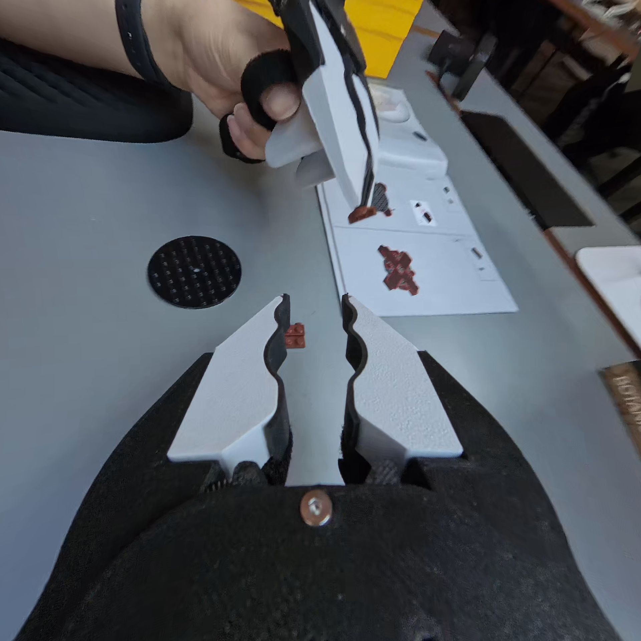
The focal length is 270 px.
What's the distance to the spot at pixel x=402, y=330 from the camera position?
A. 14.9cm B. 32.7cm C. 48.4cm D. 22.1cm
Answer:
D
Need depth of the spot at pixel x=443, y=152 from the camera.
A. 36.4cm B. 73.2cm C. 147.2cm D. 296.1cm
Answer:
A
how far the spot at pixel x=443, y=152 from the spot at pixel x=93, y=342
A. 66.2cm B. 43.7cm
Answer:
B
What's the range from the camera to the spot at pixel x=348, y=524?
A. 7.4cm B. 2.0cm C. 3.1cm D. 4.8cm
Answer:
D
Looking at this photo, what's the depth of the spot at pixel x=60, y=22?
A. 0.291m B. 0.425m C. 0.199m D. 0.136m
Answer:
C
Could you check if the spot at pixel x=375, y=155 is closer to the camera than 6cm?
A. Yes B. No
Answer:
B
